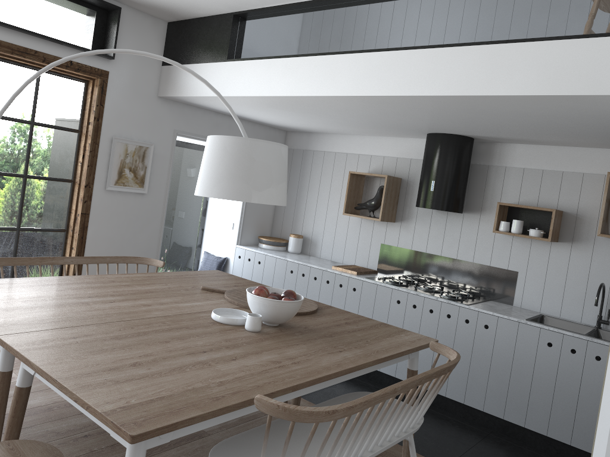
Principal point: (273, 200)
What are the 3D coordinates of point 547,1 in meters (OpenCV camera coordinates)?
(1.46, -1.07, 2.82)

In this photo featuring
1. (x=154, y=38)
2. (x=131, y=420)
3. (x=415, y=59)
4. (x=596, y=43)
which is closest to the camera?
(x=131, y=420)

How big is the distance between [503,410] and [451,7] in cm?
296

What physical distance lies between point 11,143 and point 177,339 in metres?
2.66

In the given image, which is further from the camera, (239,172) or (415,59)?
(415,59)

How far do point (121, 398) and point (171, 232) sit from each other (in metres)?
4.40

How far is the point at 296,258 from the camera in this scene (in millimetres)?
5574

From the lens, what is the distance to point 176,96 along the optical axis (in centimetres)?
474

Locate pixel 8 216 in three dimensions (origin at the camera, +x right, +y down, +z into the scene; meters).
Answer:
(-2.12, 0.13, 4.19)

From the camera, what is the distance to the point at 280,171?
245cm

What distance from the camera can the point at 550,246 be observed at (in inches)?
172

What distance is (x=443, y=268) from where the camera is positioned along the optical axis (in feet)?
16.3

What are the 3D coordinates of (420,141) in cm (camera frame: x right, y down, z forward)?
(144, -59, 522)

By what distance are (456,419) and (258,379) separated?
2815mm

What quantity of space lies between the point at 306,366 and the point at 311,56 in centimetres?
231

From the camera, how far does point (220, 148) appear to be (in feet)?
7.85

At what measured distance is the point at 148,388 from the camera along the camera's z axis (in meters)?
1.78

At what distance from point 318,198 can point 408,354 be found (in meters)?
3.21

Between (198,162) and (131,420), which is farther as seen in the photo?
(198,162)

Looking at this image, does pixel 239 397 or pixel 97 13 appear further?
pixel 97 13

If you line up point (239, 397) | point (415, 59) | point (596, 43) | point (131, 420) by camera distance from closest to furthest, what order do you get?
point (131, 420)
point (239, 397)
point (596, 43)
point (415, 59)

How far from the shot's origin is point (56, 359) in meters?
1.91

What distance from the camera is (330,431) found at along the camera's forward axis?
5.73 feet
